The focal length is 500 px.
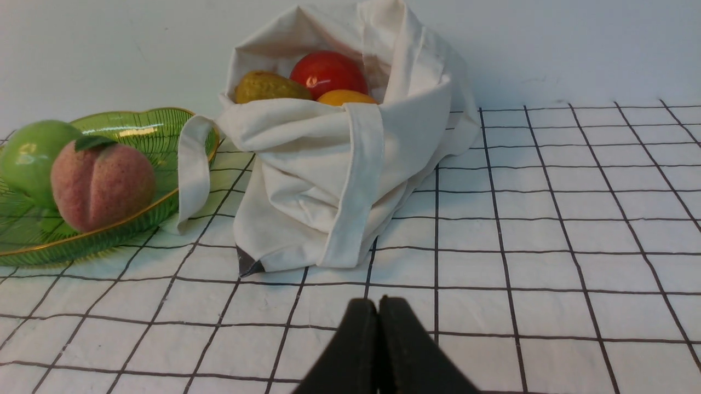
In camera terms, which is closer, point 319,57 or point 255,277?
point 255,277

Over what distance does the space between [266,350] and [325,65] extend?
0.961ft

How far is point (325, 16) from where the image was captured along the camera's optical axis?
1.638 feet

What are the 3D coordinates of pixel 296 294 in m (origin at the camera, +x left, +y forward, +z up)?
(0.039, 0.357, -0.066)

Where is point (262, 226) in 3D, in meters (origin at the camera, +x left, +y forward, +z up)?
(0.068, 0.382, -0.019)

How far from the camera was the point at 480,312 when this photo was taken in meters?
0.330

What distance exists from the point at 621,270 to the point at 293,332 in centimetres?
23.6

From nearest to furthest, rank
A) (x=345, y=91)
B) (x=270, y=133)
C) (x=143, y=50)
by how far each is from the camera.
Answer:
(x=270, y=133)
(x=345, y=91)
(x=143, y=50)

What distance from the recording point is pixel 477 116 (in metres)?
0.543

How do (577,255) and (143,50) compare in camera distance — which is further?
(143,50)

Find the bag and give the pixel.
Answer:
(328, 164)

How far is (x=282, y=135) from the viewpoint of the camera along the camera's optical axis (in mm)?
384

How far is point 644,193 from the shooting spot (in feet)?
1.434

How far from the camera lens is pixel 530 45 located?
0.576m

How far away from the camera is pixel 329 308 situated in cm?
34.3

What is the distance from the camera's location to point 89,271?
39.1cm

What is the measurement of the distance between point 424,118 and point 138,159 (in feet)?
0.798

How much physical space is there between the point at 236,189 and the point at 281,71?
0.147 metres
